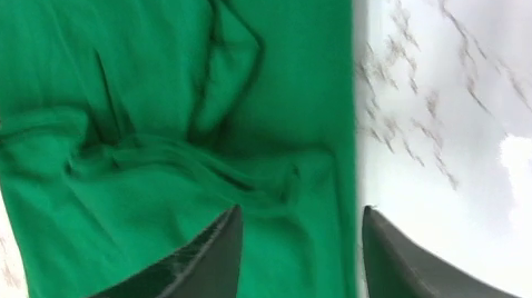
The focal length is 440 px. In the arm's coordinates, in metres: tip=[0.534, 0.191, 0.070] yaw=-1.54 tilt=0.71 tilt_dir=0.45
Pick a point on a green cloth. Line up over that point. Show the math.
Green cloth: at (168, 28)
Where the gripper would land: (331, 189)
Offset right in the picture ≈ -0.074 m
Offset up in the picture ≈ 0.068 m
Picture right, in the arm's axes = (cos(yaw), sin(yaw)) = (cos(-1.54), sin(-1.54)) = (0.031, -1.000)
Picture up, in the arm's axes = (-sin(yaw), cos(yaw)) = (1.000, 0.031)
Move = offset right × picture right + offset up × picture up = -0.074 × (0.031, -1.000) + 0.068 × (1.000, 0.031) = (0.066, 0.076) m
New position = tip + move = (0.534, 0.191) + (0.066, 0.076) = (0.600, 0.267) m
Length of the move = √(0.066² + 0.076²) = 0.101 m
Lined up to begin with (within 0.02 m)? 0.101 ≥ 0.02, so no
